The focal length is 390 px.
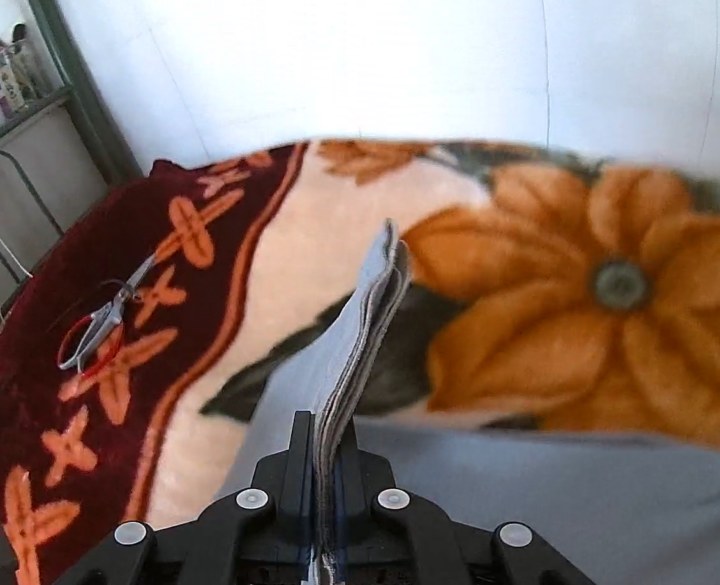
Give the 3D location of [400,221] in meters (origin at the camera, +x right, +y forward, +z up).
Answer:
(0.049, 0.469, 0.086)

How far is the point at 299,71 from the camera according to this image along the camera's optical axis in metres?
0.589

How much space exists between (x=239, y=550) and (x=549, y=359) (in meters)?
0.329

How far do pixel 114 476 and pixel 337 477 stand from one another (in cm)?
33.6

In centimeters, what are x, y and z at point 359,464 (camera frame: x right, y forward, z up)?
(0.0, 9.0, -4.2)

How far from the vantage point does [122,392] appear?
0.367m

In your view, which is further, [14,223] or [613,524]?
[14,223]

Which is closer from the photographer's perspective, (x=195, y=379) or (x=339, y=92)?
(x=195, y=379)

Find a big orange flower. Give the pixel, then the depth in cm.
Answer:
(607, 302), 34.7 cm

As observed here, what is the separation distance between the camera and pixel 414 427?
0.913ft

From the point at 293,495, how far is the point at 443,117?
643 millimetres

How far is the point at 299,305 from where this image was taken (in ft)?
1.396

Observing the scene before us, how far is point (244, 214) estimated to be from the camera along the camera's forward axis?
1.744 feet

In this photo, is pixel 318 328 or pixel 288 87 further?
pixel 288 87

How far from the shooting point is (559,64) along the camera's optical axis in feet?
1.576

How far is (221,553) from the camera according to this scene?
0.056 metres

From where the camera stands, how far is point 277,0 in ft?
1.626

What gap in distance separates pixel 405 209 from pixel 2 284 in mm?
702
